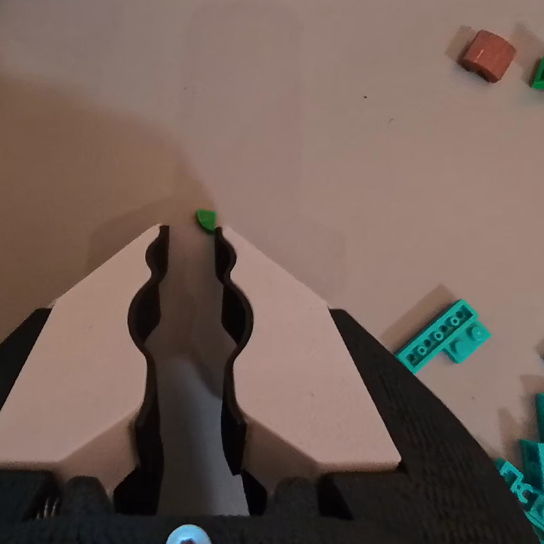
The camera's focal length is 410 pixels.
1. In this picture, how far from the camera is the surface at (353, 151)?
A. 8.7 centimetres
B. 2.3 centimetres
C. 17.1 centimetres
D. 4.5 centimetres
C
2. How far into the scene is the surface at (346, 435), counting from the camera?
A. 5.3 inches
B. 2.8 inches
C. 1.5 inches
B
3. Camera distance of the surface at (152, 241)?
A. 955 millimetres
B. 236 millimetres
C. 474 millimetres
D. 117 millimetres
D
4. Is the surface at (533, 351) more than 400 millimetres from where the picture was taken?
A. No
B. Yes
A
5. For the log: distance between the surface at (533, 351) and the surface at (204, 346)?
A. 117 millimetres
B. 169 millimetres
A
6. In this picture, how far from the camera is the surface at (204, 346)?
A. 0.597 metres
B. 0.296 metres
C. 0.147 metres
C
